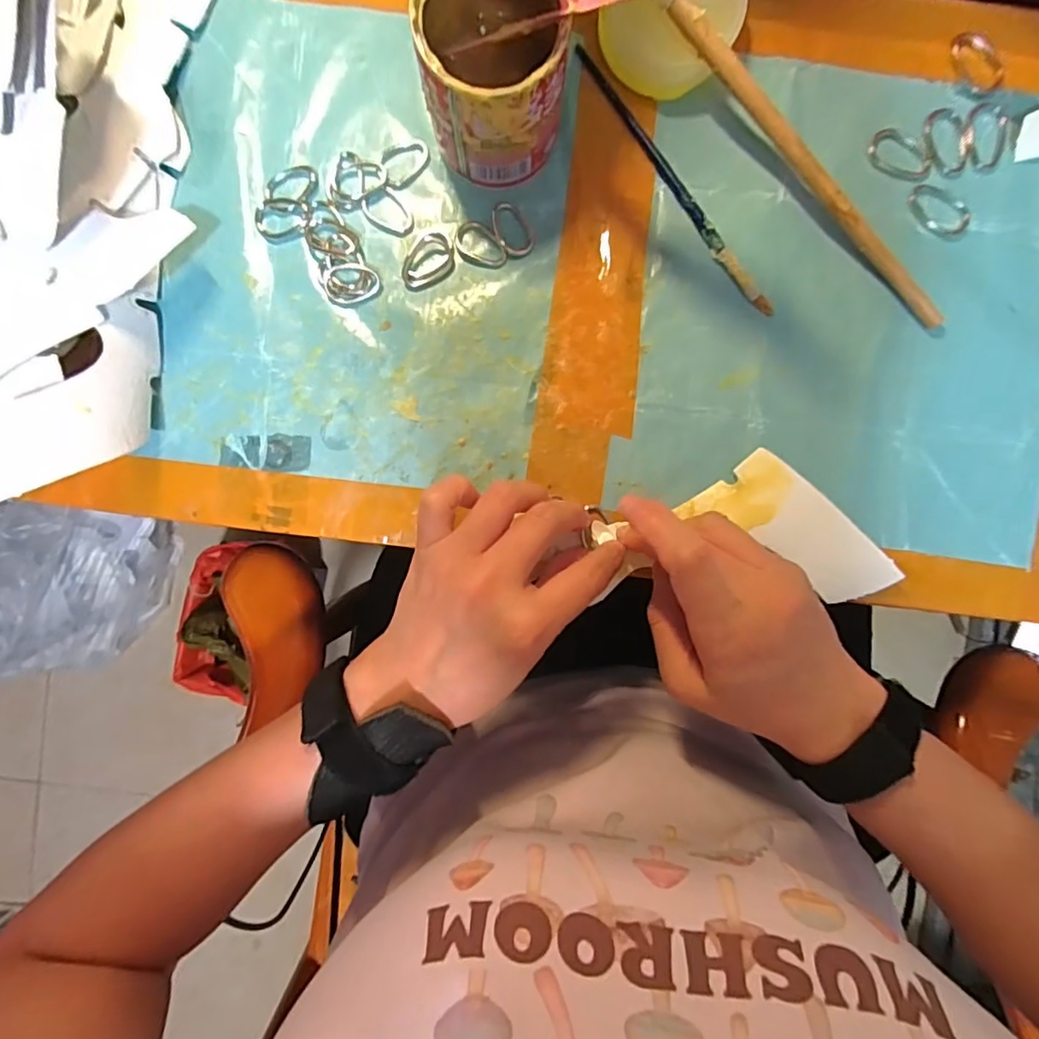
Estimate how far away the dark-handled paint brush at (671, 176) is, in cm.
29.0
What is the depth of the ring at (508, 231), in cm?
29.1
